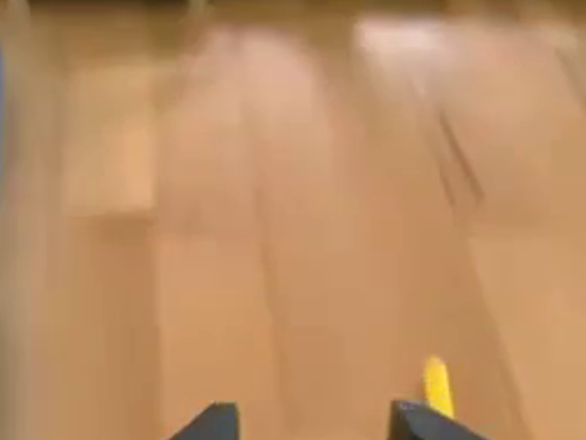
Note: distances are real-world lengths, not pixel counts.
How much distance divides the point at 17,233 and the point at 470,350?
0.663ft

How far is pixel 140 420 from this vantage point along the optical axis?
0.273 meters

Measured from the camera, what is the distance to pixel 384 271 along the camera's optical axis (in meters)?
0.338

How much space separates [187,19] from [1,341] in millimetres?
234

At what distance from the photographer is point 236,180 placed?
365mm

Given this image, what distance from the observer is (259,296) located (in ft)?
1.049

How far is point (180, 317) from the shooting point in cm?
30.7

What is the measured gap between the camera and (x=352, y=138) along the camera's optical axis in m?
0.395

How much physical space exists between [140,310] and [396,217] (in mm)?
129

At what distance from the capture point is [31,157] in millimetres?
359

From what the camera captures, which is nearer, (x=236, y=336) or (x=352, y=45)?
(x=236, y=336)

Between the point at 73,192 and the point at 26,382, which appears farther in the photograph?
the point at 73,192

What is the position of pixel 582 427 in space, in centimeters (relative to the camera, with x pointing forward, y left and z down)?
(29.7, -11.2, 8.1)

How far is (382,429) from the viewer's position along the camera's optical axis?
0.285 m

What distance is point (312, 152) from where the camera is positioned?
0.385m

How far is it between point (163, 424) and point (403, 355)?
10.2 centimetres

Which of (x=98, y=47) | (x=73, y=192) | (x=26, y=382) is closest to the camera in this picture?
(x=26, y=382)

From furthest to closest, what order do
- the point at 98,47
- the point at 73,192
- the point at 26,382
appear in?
the point at 98,47 > the point at 73,192 > the point at 26,382

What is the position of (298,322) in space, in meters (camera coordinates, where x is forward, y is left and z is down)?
(0.313, -0.002, 0.043)

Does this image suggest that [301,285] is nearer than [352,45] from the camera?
Yes

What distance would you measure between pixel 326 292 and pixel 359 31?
0.643ft

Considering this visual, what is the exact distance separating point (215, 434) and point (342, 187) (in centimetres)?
28.5

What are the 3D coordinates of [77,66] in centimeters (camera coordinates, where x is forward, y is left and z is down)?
(40.9, 11.7, -8.2)
